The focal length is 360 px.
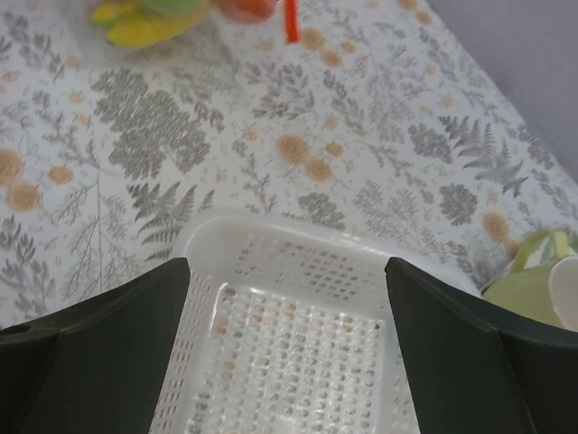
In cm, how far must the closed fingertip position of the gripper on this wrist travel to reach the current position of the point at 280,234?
13.7

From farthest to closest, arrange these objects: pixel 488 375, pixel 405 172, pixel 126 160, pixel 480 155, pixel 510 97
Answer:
pixel 510 97, pixel 480 155, pixel 405 172, pixel 126 160, pixel 488 375

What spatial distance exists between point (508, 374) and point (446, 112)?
1.699 ft

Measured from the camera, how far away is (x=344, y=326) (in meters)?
0.375

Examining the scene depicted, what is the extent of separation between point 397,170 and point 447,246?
113 millimetres

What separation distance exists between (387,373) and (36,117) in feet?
1.501

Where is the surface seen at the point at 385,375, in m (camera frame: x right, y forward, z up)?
(0.100, 0.368, -0.161)

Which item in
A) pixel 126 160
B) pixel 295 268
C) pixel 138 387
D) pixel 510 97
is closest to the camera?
pixel 138 387

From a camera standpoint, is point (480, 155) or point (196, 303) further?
point (480, 155)

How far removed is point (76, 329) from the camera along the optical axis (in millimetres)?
75

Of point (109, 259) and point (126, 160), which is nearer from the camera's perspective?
point (109, 259)

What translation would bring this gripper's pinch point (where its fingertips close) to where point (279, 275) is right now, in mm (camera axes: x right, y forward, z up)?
(-8, 195, -33)

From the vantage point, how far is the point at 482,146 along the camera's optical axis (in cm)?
50.7

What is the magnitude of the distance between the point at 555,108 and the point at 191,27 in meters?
0.532

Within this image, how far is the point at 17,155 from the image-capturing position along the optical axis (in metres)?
0.353

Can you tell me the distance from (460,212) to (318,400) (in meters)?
0.292

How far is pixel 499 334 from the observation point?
0.232ft

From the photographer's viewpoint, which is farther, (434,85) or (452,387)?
(434,85)

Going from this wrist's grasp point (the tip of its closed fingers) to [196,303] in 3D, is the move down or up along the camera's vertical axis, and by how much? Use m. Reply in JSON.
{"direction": "down", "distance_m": 0.060}

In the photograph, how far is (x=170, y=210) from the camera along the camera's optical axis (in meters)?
0.372

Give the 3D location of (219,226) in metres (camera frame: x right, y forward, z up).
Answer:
(-0.054, 0.276, -0.004)

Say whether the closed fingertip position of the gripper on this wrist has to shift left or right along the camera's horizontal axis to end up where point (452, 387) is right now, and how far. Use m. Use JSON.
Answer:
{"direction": "right", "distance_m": 0.043}

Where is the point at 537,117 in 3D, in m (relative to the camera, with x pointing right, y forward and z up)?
(0.386, 0.545, 0.160)

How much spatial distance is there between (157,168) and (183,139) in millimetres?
46

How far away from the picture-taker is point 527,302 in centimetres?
33.4

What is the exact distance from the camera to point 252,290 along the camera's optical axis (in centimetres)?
36.6

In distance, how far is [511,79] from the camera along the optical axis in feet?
1.807
